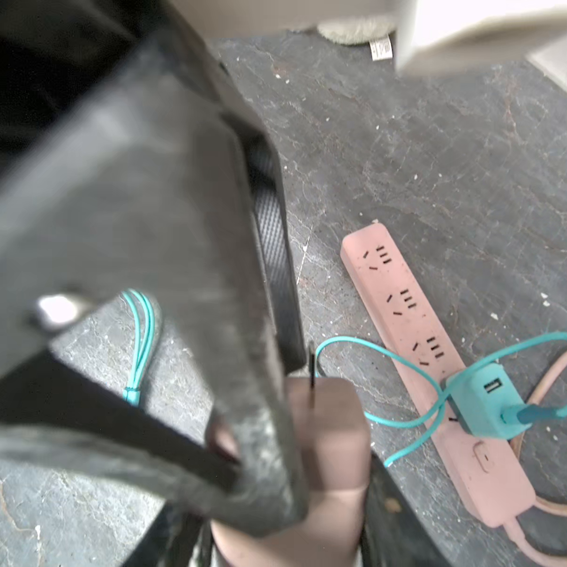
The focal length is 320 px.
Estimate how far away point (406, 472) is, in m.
0.255
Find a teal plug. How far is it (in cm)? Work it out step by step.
Location: (486, 402)
Endpoints: (458, 420), (515, 388)
Apparent size = √((515 − 458)² + (420 − 388)²) = 65 px
Actual size ≈ 4.4 cm
Distance = focal length × actual size ÷ apparent size = 320 × 4.4 ÷ 65 = 21.7 cm
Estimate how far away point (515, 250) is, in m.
0.318
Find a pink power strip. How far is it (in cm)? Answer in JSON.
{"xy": [484, 467], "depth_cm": 23.0}
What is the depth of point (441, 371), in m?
0.253
